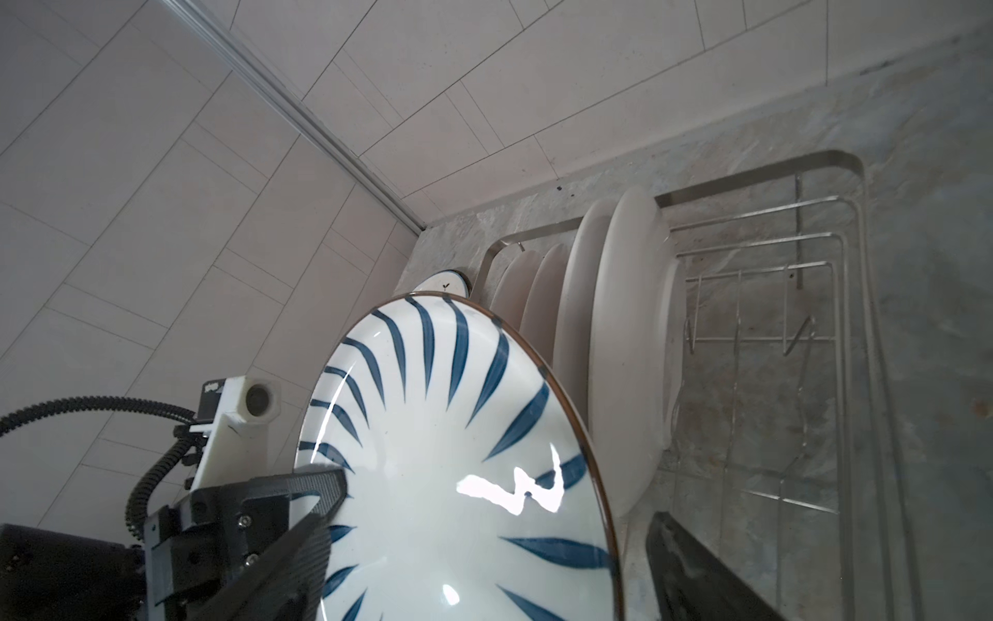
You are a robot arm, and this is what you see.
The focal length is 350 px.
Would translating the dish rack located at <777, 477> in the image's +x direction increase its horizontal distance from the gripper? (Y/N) Y.
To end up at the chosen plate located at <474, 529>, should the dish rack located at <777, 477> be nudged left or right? Left.
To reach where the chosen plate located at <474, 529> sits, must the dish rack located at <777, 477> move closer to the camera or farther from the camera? Closer.
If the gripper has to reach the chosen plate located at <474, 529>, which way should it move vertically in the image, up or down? Down.
